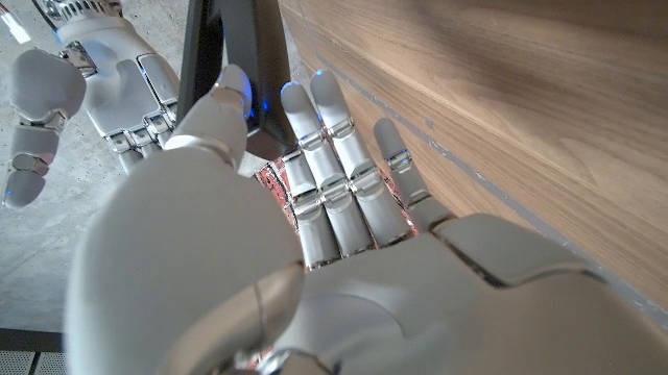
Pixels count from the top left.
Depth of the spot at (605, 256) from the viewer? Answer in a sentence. From the viewpoint of this photo, the spot at (605, 256) is 18.9 cm away.
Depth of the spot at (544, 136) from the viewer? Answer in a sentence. From the viewpoint of this photo, the spot at (544, 136) is 18.1 cm away.
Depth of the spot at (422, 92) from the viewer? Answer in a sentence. From the viewpoint of this photo, the spot at (422, 92) is 29.1 cm away.
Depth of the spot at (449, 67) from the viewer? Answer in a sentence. From the viewpoint of this photo, the spot at (449, 67) is 23.0 cm away.
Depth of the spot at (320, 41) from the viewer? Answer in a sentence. From the viewpoint of this photo, the spot at (320, 41) is 52.4 cm away.
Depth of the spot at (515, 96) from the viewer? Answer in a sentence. From the viewpoint of this photo, the spot at (515, 96) is 18.4 cm away.
